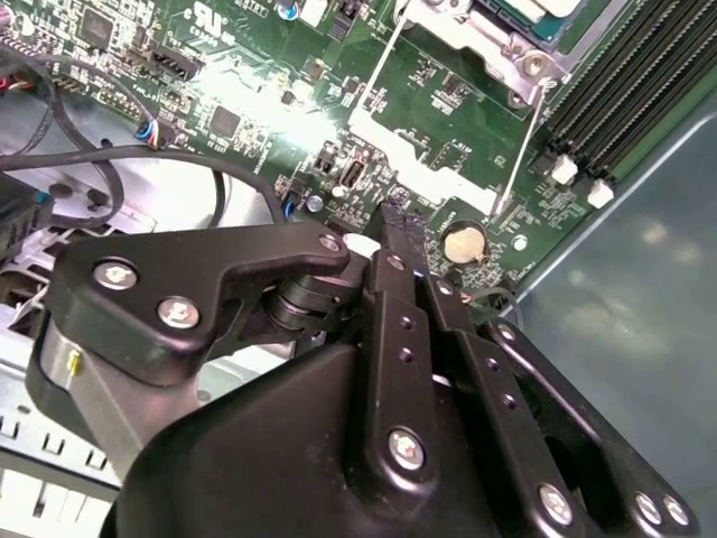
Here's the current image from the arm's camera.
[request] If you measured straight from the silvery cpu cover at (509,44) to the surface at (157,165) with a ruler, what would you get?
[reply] 168 millimetres.
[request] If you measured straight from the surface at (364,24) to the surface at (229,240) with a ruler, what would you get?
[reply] 118 millimetres.
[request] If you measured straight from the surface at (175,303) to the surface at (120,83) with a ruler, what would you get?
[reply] 155 millimetres.
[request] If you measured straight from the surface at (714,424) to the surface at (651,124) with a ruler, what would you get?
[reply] 145 millimetres.
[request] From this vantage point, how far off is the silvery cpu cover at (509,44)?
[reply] 165 millimetres.
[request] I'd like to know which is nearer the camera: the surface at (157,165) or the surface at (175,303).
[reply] The surface at (175,303).
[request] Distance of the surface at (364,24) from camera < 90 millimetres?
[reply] No.
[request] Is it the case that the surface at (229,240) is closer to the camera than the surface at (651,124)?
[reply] Yes.
